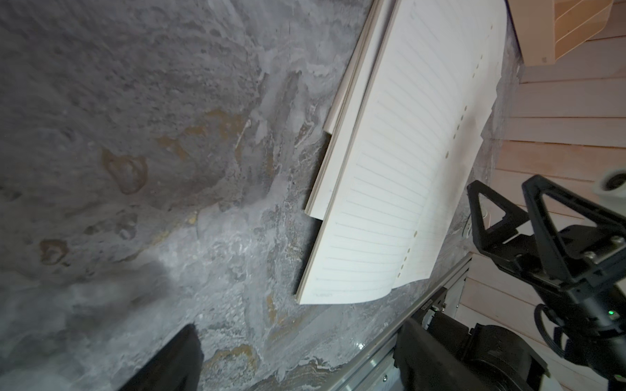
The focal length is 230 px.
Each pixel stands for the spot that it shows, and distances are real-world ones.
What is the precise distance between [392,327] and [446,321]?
14.3 cm

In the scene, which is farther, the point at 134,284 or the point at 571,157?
the point at 571,157

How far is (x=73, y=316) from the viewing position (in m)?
0.081

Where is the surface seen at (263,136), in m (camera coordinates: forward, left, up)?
(0.120, 0.026, 0.029)

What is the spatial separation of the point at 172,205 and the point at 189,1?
0.074 meters

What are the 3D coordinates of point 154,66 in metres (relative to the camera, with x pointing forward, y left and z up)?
(0.082, 0.057, 0.044)

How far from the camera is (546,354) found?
0.567 m

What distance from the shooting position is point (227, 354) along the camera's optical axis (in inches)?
5.40

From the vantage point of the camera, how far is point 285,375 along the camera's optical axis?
18.4cm

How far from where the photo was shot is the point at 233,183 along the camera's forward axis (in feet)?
0.374

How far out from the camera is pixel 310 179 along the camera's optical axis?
151mm

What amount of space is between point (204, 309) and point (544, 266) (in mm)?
271

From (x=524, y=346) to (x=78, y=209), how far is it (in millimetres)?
519

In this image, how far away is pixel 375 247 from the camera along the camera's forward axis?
0.214m

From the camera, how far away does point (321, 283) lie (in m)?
0.174

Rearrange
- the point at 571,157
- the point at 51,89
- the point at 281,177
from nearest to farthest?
the point at 51,89
the point at 281,177
the point at 571,157

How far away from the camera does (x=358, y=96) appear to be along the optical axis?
15.6cm

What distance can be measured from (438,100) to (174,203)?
22.8 cm

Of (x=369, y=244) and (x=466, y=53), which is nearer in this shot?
(x=369, y=244)

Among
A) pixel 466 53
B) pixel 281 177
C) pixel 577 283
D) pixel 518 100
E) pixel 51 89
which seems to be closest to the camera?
pixel 51 89

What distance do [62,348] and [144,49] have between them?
10.6 centimetres

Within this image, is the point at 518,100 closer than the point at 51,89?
No

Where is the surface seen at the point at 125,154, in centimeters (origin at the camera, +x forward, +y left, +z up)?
(8.1, 6.8, 1.4)
